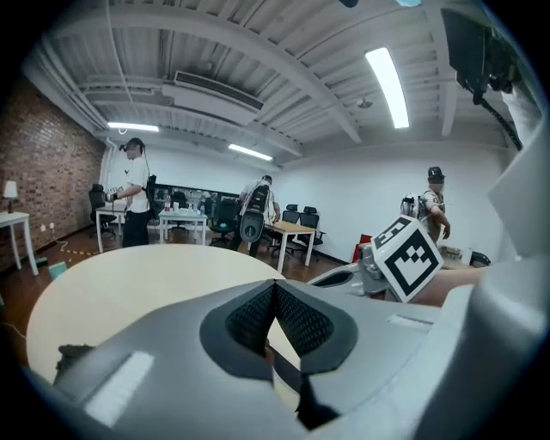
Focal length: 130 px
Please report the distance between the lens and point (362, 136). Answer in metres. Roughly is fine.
Depth: 2.24 m.
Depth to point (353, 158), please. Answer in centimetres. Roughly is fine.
It's 258 cm away.
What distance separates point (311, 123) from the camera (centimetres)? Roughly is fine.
About 246 cm.
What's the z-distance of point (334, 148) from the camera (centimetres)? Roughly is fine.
Close to 283 cm.
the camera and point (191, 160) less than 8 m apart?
Yes
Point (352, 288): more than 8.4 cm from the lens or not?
Yes
